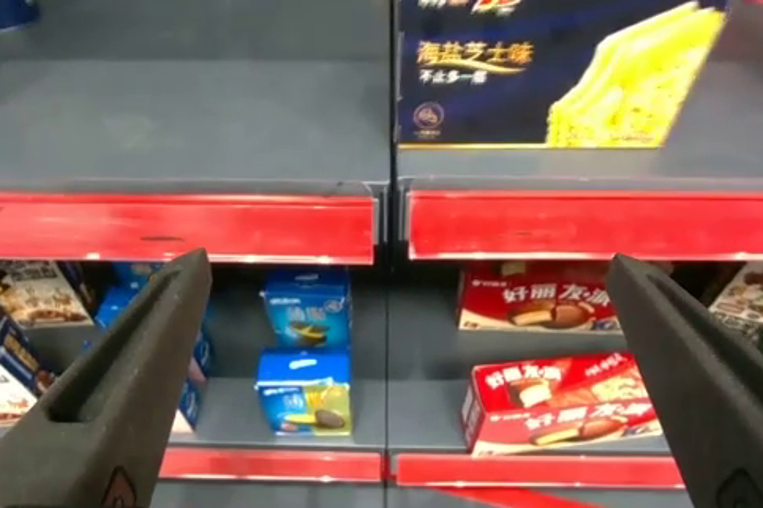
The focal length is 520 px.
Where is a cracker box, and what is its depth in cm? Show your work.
Pixel: (533, 73)
Edges: (398, 74), (697, 74)
Size in the image = 697 - 398 = 299 px
Actual size ≈ 14.5 cm
Depth = focal length * actual size / size in the image = 520 * 14.5 / 299 = 25.2 cm
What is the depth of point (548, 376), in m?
0.505
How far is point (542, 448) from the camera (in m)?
0.554
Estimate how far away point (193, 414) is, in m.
0.557
